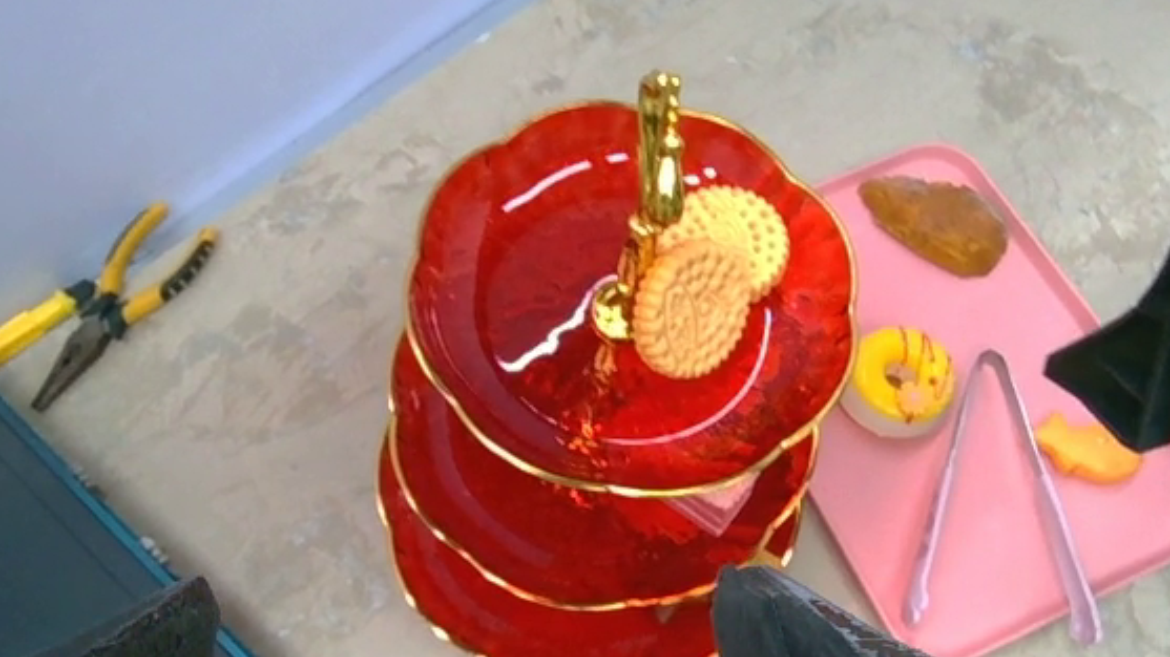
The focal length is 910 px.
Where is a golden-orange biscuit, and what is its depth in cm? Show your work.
Pixel: (687, 313)
Opposite edges: (676, 378), (704, 240)
Apparent size = sqrt((704 - 676)^2 + (378 - 240)^2) = 141 px
Actual size: about 4.7 cm
Depth = focal length * actual size / apparent size = 910 * 4.7 / 141 = 30.3 cm
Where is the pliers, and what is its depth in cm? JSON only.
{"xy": [95, 299], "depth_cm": 59.5}
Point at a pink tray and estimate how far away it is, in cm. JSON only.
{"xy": [1145, 523], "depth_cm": 52.2}
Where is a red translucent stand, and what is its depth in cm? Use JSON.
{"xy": [547, 446], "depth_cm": 29.4}
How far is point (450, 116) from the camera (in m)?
0.65
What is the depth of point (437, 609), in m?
0.49
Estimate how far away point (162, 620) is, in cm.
12.4
